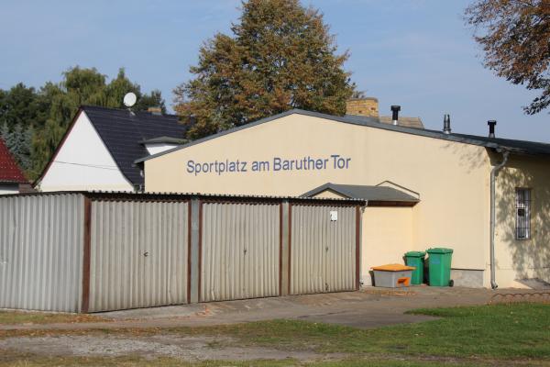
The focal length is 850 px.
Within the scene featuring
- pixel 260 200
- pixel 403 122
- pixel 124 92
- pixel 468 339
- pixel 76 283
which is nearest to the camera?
pixel 468 339

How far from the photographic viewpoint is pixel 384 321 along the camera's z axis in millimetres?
15750

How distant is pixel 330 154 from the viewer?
27.0 m

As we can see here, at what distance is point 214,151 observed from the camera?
2998cm

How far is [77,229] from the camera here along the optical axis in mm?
16203

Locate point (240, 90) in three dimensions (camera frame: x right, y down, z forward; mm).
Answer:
(-1774, -4802, 44031)

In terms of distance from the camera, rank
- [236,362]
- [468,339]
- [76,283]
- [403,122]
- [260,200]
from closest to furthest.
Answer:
[236,362], [468,339], [76,283], [260,200], [403,122]

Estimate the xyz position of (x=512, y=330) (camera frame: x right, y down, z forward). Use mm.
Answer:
(3908, 2417, 14016)

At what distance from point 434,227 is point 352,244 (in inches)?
143

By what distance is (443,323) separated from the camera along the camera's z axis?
49.1 feet

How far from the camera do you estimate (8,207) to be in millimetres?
17391

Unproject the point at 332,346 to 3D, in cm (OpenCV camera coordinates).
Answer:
(84, 239, 1255)

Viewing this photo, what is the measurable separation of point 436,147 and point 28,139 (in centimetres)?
5670

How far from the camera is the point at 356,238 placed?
2217 cm

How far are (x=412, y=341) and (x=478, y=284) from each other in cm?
1144

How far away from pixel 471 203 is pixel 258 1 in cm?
2420

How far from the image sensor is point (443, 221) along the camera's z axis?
961 inches

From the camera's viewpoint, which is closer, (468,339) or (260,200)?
(468,339)

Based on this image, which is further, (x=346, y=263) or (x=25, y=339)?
(x=346, y=263)

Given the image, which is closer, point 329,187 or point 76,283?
point 76,283

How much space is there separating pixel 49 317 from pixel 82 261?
4.00 ft

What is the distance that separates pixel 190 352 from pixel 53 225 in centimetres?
591

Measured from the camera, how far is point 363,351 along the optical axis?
11945 mm
